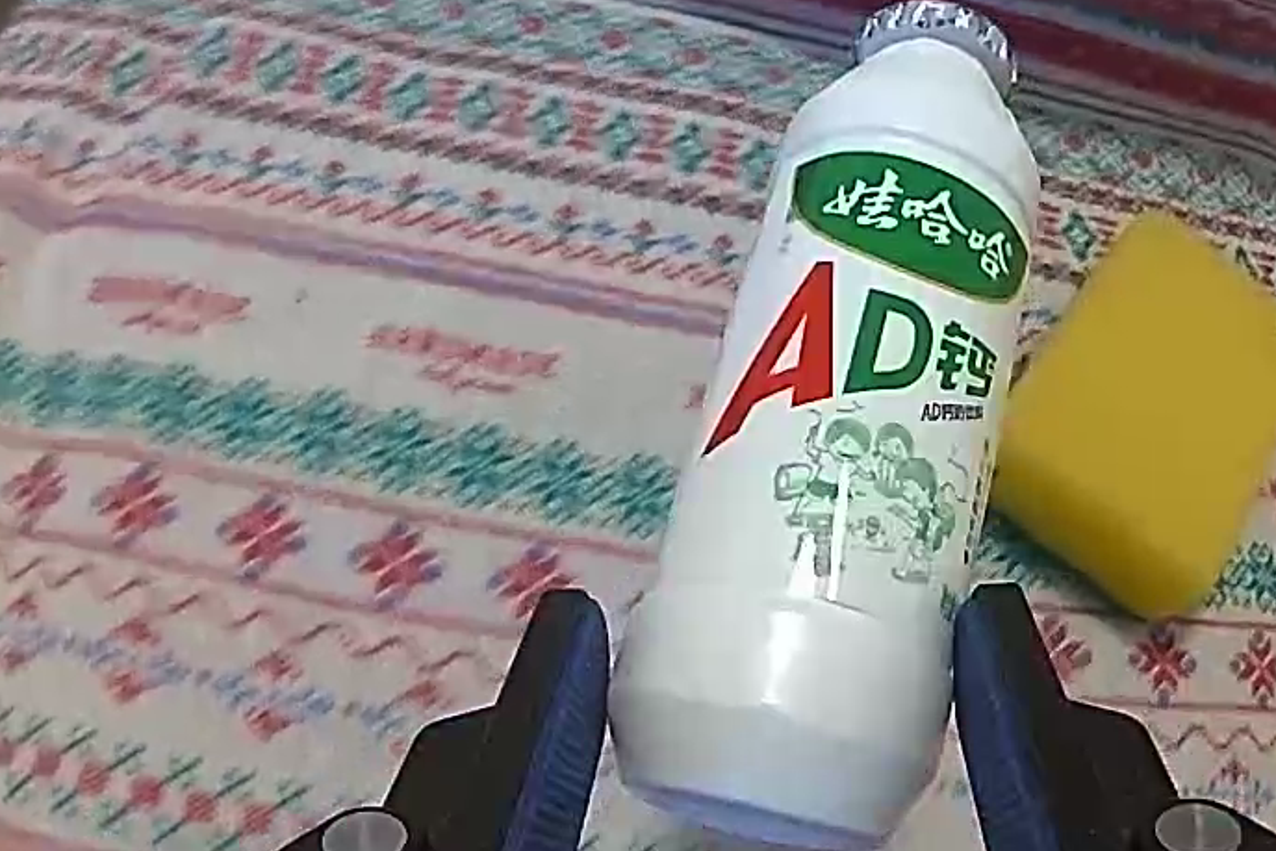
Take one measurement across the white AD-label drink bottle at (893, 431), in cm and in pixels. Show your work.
Real size ≈ 3.2 cm
Endpoints: (707, 395), (996, 451)
Size in pixels = √((996 - 707)² + (451 - 395)²) = 294 px
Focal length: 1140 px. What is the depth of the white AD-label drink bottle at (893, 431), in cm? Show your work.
Distance = focal length × real size / size in pixels = 1140 × 3.2 / 294 = 12.4 cm
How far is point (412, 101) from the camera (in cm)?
26.9
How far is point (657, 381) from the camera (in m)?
0.25
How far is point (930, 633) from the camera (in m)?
0.11
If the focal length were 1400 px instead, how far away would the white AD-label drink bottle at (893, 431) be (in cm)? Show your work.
Distance = focal length × real size / size in pixels = 1400 × 3.2 / 294 = 15.2 cm
